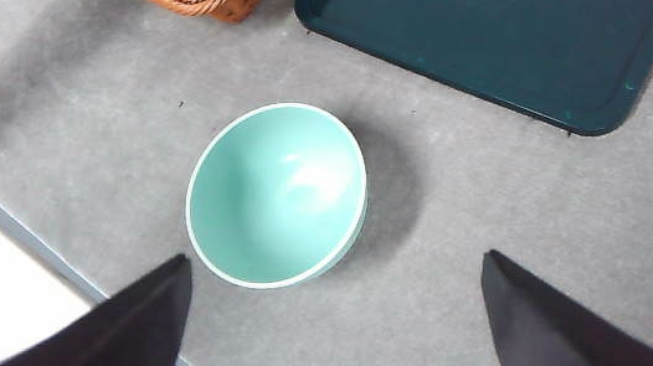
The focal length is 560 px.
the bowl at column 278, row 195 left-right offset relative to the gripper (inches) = left by 1.6
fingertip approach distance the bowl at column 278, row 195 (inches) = 9.8
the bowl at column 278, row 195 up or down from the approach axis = down
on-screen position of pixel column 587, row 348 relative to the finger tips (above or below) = below
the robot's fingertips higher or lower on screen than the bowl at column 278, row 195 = lower
